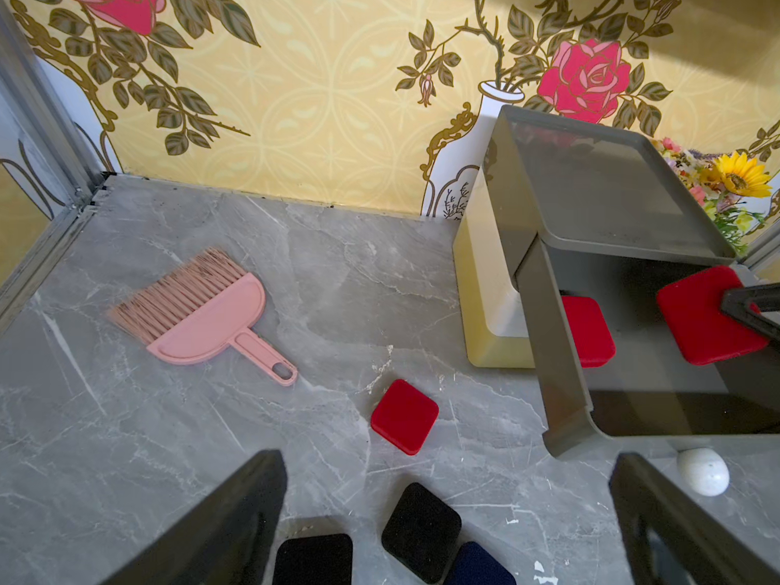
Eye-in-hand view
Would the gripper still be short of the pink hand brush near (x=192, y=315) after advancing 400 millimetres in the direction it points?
No
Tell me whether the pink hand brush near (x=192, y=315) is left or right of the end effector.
From what I can see, left.
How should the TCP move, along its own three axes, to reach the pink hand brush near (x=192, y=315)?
It's 270 millimetres to the left, 118 millimetres down and 254 millimetres forward in the gripper's frame.
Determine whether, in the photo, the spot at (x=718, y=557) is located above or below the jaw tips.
In the photo, the spot at (x=718, y=557) is below the jaw tips.
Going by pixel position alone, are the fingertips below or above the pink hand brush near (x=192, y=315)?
The fingertips appear below the pink hand brush near (x=192, y=315) in the photo.
